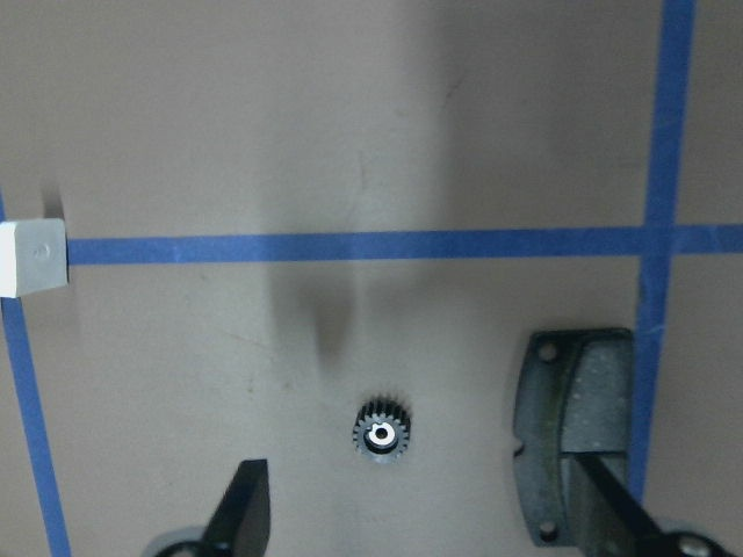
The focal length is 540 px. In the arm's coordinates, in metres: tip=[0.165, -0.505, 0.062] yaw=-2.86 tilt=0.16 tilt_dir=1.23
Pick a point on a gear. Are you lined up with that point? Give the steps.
Gear: at (383, 420)
Spot straight below the gripper: (418, 391)
Gap right in the image ≈ -0.013 m
Gap up in the image ≈ -0.009 m
Image right, in the arm's axes = (cos(yaw), sin(yaw)) = (cos(-2.86), sin(-2.86)) = (-0.961, -0.278)
Image up, in the arm's axes = (-sin(yaw), cos(yaw)) = (0.278, -0.961)
Move = gap right × image right + gap up × image up = -0.013 × (-0.961, -0.278) + (-0.009) × (0.278, -0.961) = (0.010, 0.012) m
New position = tip + move = (0.165, -0.505) + (0.010, 0.012) = (0.175, -0.493) m
Length of the move = √(0.010² + 0.012²) = 0.016 m
Lined up (within 0.02 m)? 0.016 < 0.02, so yes
